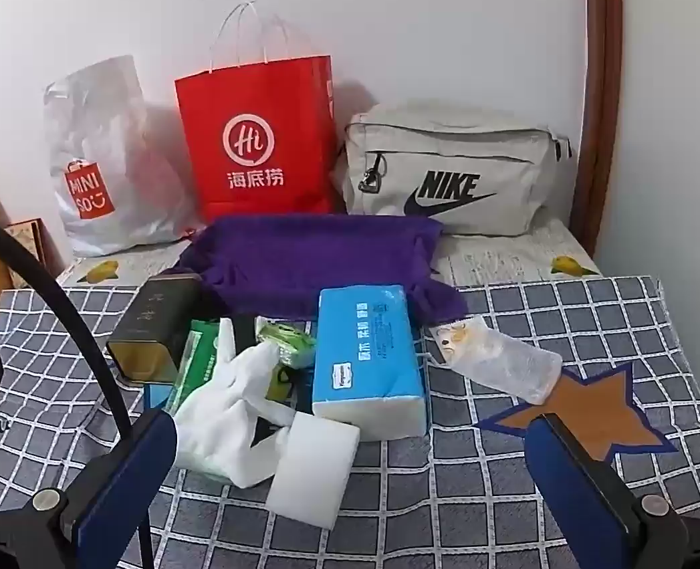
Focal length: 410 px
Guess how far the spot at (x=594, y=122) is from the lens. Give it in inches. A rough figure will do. 25 inches
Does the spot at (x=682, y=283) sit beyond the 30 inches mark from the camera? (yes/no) No
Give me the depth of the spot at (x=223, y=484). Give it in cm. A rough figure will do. 30 centimeters
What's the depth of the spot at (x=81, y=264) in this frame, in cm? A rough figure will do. 63 centimeters
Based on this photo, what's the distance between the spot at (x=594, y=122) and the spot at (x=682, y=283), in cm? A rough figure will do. 35 centimeters
